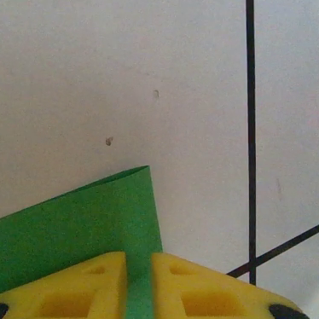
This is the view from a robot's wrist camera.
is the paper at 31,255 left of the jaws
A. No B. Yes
B
